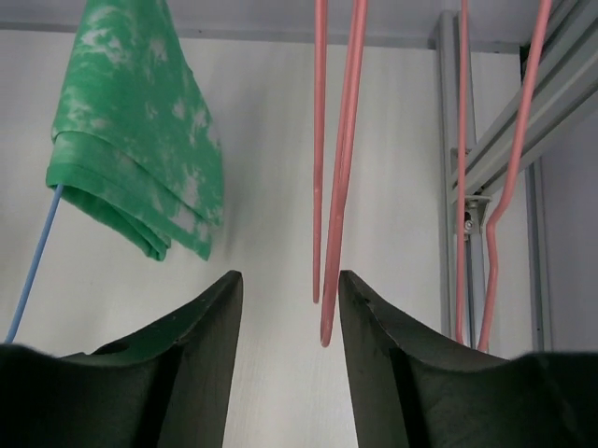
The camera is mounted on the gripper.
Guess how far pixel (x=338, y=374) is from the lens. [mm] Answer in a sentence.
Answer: The distance between the lens and pixel (x=338, y=374) is 467 millimetres.
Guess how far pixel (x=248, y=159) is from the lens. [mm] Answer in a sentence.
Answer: The distance between the lens and pixel (x=248, y=159) is 558 millimetres.
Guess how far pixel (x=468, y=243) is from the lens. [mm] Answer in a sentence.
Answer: The distance between the lens and pixel (x=468, y=243) is 468 millimetres.
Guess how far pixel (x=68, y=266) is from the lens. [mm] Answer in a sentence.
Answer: The distance between the lens and pixel (x=68, y=266) is 533 millimetres.
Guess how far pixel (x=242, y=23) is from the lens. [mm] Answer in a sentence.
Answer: The distance between the lens and pixel (x=242, y=23) is 618 millimetres.
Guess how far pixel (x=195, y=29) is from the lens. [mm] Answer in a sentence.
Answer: The distance between the lens and pixel (x=195, y=29) is 634 millimetres.
